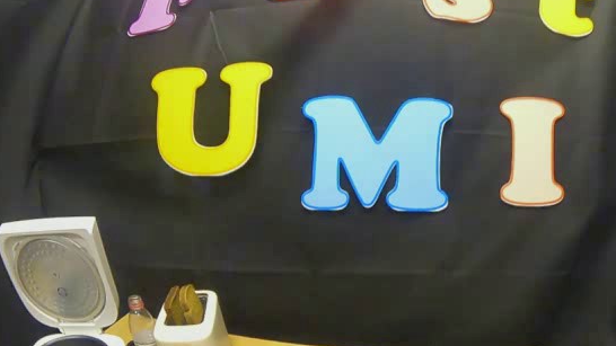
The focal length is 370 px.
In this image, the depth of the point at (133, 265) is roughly 93.9 cm.
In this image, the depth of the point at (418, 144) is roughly 81.8 cm.
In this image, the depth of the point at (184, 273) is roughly 91.6 cm.
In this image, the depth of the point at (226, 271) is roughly 89.8 cm.
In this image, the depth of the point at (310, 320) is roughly 86.7 cm.
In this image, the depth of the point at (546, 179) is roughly 74.4 cm.
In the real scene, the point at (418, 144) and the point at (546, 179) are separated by 33.8 cm, point to point.
